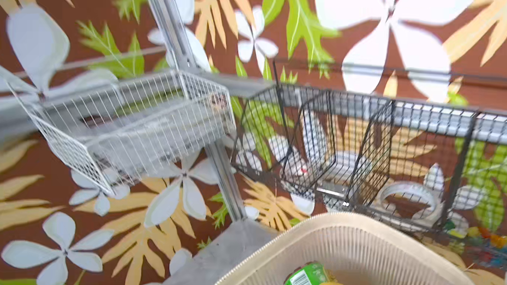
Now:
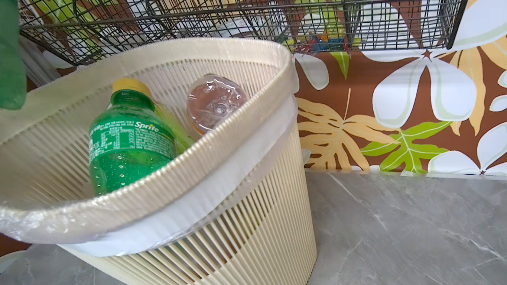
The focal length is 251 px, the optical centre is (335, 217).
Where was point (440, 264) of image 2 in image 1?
out of view
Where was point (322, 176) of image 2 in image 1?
out of view
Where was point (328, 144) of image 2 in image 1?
hidden
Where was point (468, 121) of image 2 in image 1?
out of view
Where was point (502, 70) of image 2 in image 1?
out of view
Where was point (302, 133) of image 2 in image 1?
hidden
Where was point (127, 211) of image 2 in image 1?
out of view
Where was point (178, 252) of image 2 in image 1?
out of view
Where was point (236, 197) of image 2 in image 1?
out of view
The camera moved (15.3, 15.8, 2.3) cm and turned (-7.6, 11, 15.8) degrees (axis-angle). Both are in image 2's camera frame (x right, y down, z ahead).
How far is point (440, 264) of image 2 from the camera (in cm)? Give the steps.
In image 1: out of view, so can't triangulate
Estimated depth: about 41.7 cm
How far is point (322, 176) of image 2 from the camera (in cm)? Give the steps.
In image 1: out of view, so can't triangulate
Estimated depth: about 58.7 cm
